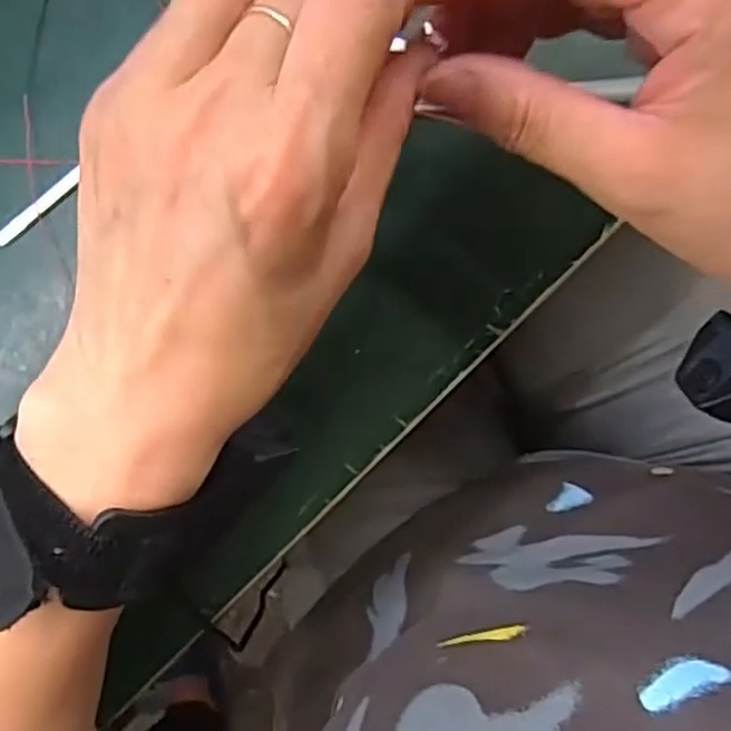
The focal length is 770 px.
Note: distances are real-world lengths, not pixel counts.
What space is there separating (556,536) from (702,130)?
208 mm

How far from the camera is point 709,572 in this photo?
0.923 ft

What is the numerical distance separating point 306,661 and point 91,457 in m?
0.277

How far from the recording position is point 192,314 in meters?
0.180

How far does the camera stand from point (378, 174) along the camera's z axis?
206 mm

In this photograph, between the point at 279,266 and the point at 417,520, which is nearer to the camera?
the point at 279,266

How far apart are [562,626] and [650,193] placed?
0.152 meters

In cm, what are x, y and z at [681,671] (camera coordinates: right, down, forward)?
(9.1, 8.9, 23.7)

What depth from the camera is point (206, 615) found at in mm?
331

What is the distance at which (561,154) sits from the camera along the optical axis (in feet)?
0.680

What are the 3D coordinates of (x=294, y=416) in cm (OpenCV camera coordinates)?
(-3.0, 2.1, 31.9)

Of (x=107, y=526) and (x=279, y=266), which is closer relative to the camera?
(x=279, y=266)

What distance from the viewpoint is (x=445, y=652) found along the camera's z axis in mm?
291

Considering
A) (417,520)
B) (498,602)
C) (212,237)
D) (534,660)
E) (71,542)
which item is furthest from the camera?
(417,520)

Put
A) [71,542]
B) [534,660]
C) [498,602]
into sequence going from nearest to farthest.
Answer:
[71,542] → [534,660] → [498,602]

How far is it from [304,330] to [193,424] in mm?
38

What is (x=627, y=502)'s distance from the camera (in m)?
0.352

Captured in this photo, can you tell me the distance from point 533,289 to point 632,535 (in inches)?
4.35

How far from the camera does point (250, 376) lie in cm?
19.4

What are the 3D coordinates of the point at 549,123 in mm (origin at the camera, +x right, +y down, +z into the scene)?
(47, -63, 204)

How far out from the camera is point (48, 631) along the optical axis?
0.215 m

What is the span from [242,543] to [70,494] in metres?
0.135

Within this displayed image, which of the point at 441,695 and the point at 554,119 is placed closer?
the point at 554,119
